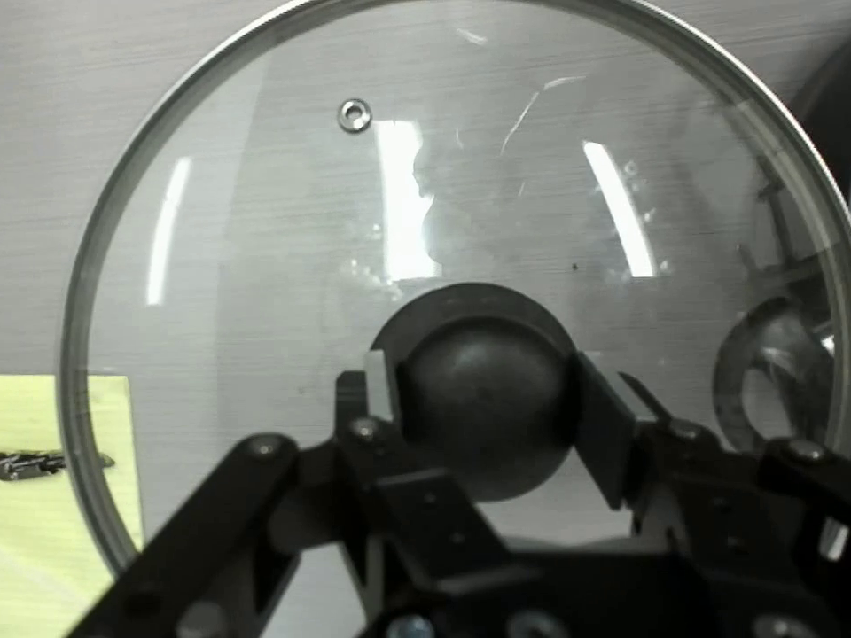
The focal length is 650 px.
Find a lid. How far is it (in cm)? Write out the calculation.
Position in the image: (408, 147)
Edges: (65, 307), (837, 191)
Size in pixels = sqrt((837 - 65)^2 + (307 - 191)^2) = 781 px
True size ≈ 24.3 cm
Distance from the camera = focal length * true size / size in pixels = 650 * 24.3 / 781 = 20.2 cm
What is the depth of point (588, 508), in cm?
43.4
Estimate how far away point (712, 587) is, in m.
0.08
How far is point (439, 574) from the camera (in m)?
0.08
